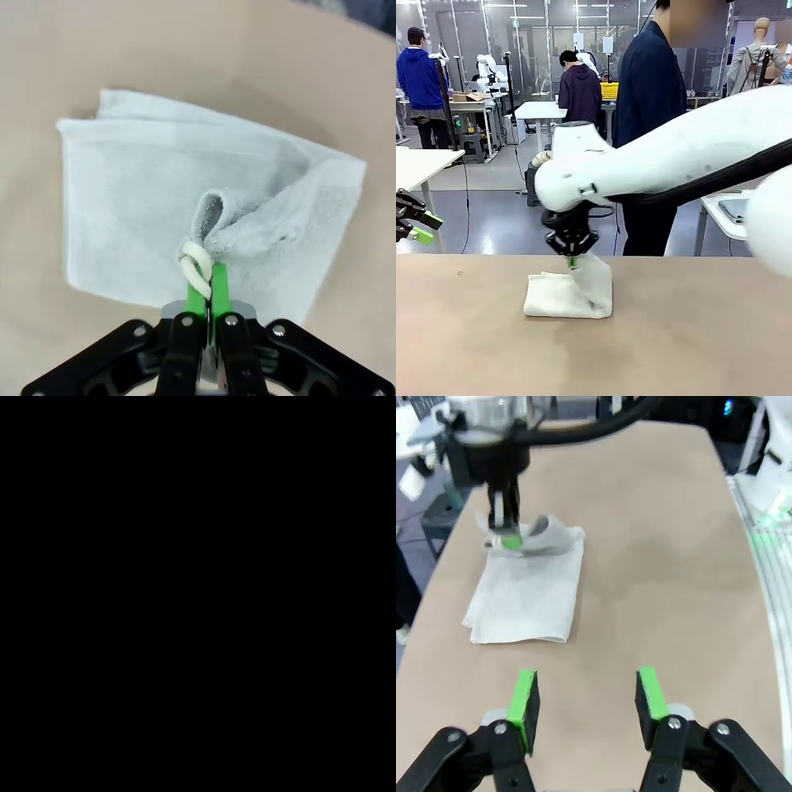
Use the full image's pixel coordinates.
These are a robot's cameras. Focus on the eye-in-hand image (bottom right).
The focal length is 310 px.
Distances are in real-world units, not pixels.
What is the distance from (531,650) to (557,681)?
0.06 metres

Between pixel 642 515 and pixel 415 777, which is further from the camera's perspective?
pixel 642 515

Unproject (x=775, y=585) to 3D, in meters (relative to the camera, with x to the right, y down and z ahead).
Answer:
(0.438, -0.024, 0.660)

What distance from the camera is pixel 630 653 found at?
1.431 feet

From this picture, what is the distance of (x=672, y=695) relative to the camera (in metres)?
0.40

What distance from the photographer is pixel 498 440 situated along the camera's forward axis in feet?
0.88

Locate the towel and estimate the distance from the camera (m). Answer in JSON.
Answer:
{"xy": [528, 592], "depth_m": 0.499}

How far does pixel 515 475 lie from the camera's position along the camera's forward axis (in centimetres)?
31.7

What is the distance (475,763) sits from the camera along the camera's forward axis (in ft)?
0.29

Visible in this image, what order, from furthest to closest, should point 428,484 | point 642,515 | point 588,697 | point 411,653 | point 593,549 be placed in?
point 428,484, point 642,515, point 593,549, point 411,653, point 588,697

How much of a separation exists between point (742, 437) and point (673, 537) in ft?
7.25

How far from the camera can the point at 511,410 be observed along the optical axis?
25.2 cm

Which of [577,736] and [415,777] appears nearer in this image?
[415,777]

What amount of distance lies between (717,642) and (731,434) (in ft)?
7.60

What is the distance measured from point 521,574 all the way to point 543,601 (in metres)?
0.07

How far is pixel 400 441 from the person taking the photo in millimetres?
920

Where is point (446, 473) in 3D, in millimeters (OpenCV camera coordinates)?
(-1235, -1029, 2276)

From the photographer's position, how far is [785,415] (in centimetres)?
55.3
